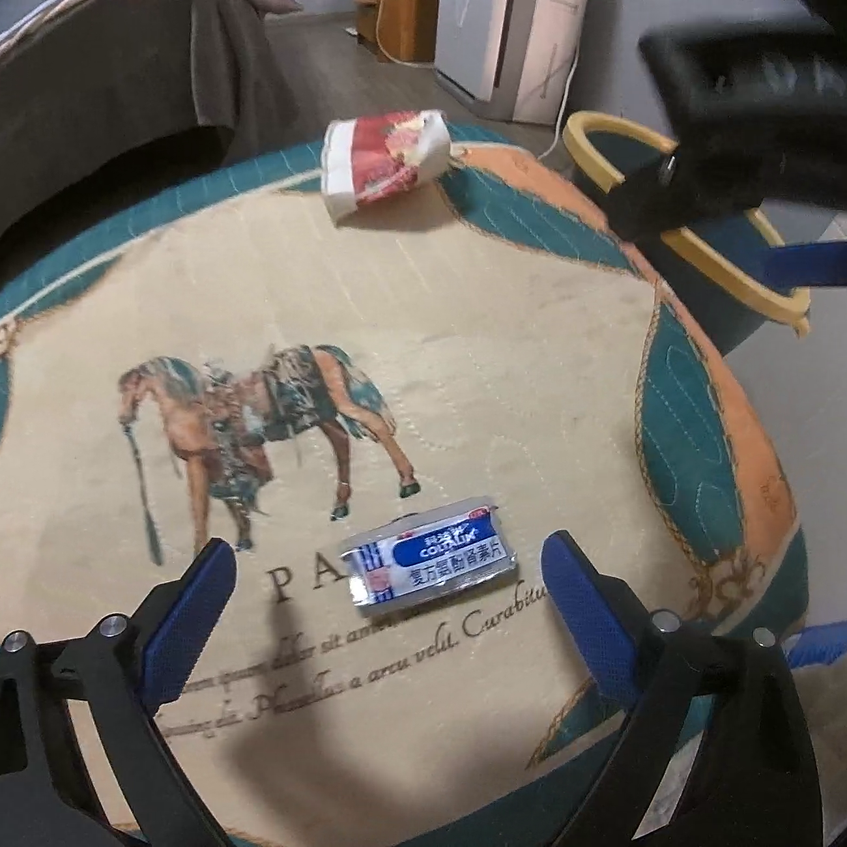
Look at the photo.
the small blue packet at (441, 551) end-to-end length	0.05 m
